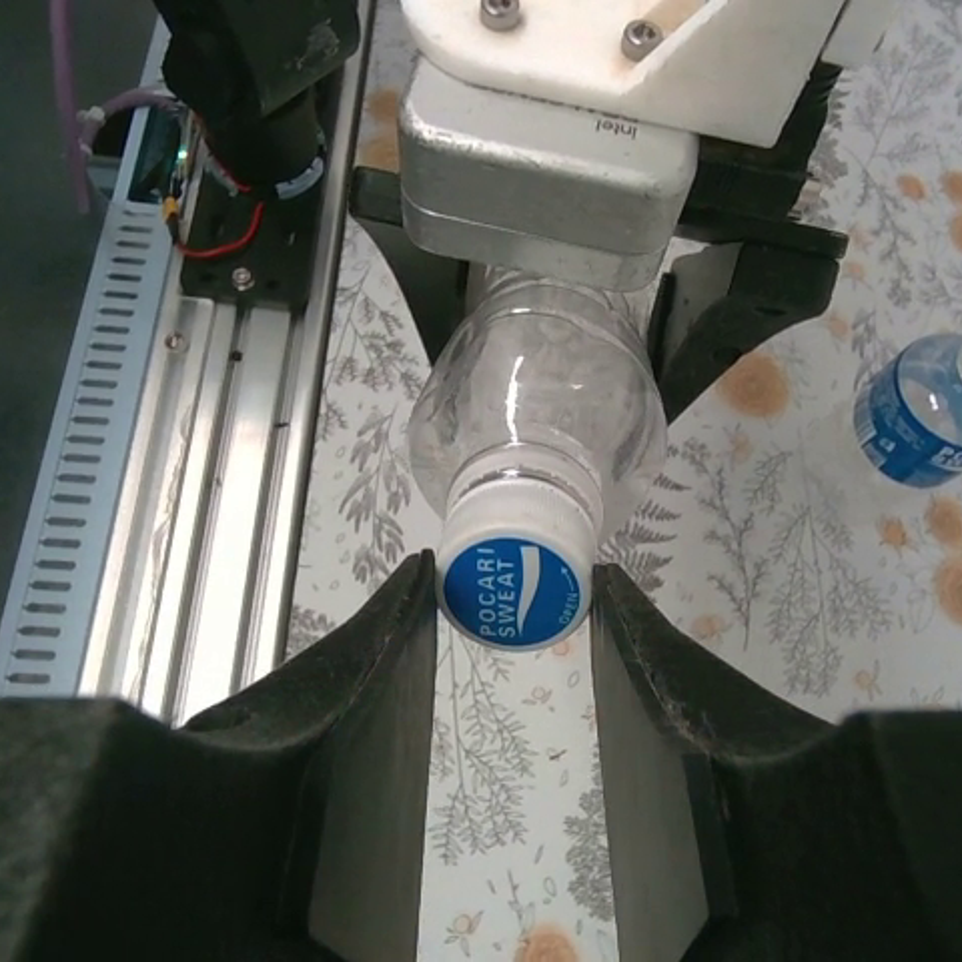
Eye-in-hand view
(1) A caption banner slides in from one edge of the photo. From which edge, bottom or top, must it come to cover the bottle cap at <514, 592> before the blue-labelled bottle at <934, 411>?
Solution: bottom
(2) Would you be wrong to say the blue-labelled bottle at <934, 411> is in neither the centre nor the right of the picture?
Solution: yes
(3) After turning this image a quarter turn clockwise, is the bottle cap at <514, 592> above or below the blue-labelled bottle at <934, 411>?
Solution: above
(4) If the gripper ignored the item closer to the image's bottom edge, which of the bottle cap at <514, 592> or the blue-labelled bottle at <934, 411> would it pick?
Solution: the blue-labelled bottle
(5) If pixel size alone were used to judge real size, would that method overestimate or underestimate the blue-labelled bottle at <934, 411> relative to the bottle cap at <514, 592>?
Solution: underestimate
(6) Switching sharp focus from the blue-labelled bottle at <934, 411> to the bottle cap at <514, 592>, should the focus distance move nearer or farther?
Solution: nearer
